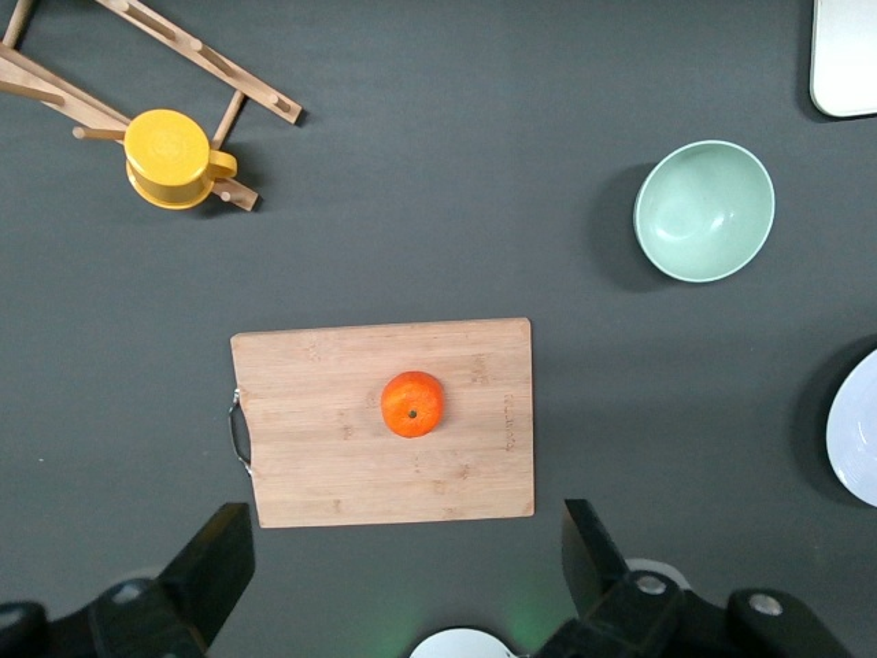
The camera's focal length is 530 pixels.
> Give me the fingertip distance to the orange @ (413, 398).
I estimate 0.380 m.
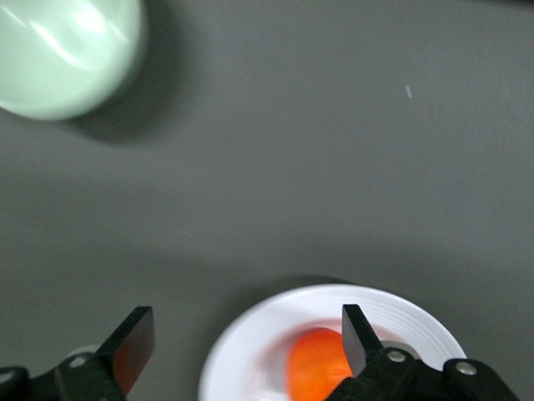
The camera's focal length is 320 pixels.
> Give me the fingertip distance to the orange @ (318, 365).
I estimate 0.123 m.
